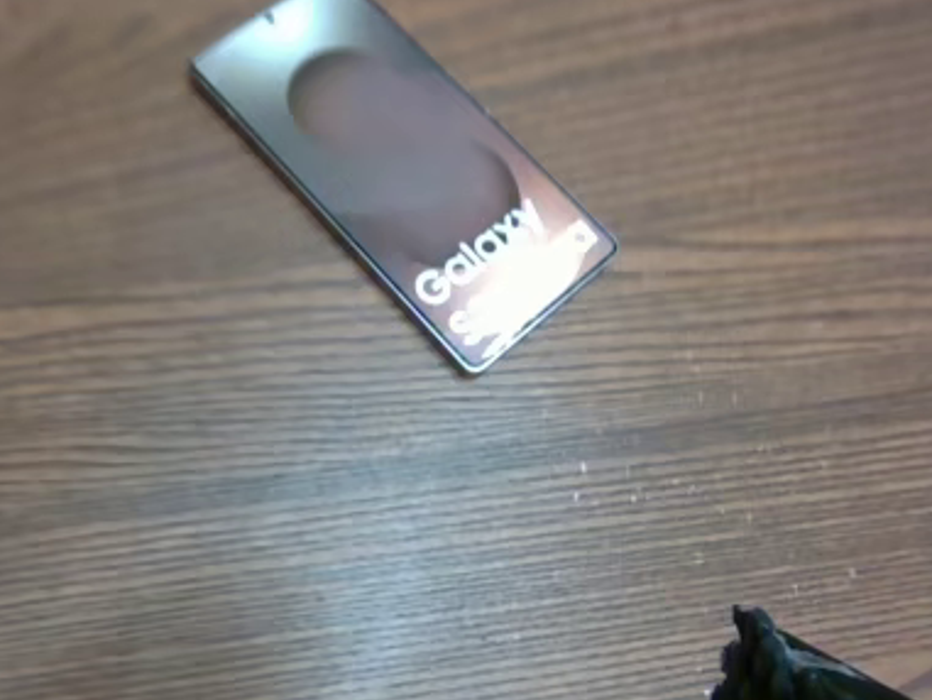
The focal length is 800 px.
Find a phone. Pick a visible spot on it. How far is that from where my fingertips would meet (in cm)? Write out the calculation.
Where the fingertips would meet: at (346, 662), depth ≈ 9.5 cm
Phone: at (436, 197), depth ≈ 29.5 cm
Forward = object depth - fingertip depth = 29.5 - 9.5 = 20.0 cm
Right of the fingertips ≈ 3.1 cm
Down from the fingertips ≈ -10.2 cm
Straight-line distance = √(forward² + right² + down²) = √(20.0² + 3.1² + (-10.2)²) = 22.7 cm
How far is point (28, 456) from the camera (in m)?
0.260
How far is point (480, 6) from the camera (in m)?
0.337
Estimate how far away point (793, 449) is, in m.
0.285
